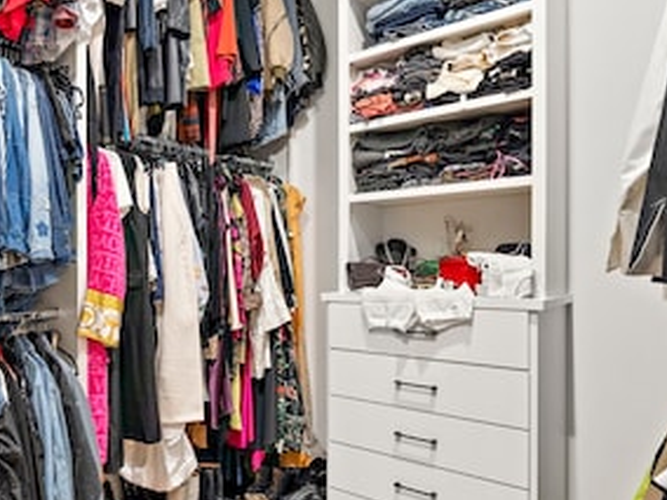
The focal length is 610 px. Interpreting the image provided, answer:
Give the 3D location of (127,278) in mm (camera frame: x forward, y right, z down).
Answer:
(1826, -657, 90)

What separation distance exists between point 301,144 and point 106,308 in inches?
51.6

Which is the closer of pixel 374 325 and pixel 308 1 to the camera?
pixel 374 325

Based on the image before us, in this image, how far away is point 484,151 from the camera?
7.07 feet

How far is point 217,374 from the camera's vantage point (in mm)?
2181

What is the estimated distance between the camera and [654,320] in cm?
212

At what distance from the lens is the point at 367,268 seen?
2216 mm

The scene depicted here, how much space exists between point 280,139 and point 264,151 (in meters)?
0.10

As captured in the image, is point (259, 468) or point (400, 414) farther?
point (259, 468)

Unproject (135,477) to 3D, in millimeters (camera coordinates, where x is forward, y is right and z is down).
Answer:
(2002, -699, 799)

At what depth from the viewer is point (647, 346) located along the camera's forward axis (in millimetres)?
2122

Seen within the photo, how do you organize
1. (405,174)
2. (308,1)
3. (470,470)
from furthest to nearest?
(308,1)
(405,174)
(470,470)

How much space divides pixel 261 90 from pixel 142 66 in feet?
1.82

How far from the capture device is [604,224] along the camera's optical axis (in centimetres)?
217

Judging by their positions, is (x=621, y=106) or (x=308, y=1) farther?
(x=308, y=1)

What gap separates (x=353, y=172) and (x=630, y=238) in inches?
39.8

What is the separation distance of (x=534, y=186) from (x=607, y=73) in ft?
1.62

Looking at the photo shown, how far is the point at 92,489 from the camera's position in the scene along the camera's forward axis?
5.26ft

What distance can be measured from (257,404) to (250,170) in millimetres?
1043

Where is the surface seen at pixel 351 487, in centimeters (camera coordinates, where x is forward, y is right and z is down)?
(215, 4, 83)

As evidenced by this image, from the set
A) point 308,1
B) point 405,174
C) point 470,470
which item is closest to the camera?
point 470,470

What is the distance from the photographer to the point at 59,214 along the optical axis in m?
1.59

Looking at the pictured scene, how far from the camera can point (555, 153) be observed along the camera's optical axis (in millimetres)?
2068
